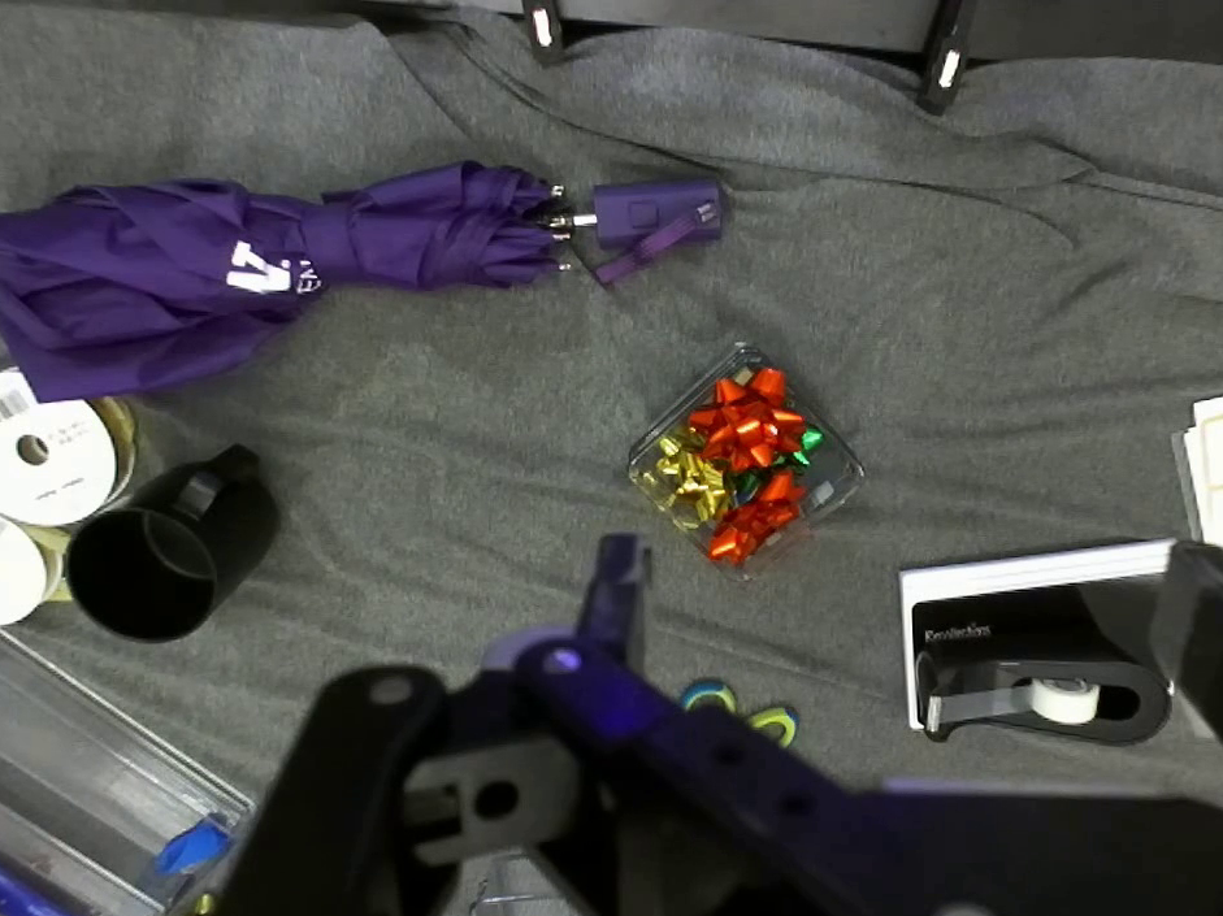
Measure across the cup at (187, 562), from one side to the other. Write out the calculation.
Real size: about 8.5 cm
Edge pixels: (141, 488), (215, 607)
Size in pixels = sqrt((215 - 141)^2 + (607 - 488)^2) = 140 px
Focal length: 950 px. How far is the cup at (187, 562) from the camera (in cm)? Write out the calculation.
Depth = focal length * real size / size in pixels = 950 * 8.5 / 140 = 57.7 cm
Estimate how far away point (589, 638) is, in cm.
12.3
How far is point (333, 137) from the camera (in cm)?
55.7
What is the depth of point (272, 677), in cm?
67.0
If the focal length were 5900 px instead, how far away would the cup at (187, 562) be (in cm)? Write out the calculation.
Depth = focal length * real size / size in pixels = 5900 * 8.5 / 140 = 358.2 cm
